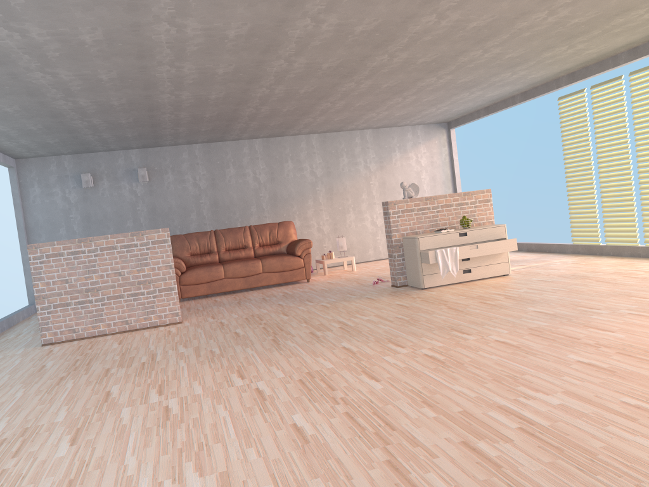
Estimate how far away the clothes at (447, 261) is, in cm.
627.2
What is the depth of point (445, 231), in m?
6.642
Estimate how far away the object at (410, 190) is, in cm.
694.0
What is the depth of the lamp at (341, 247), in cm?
951.0
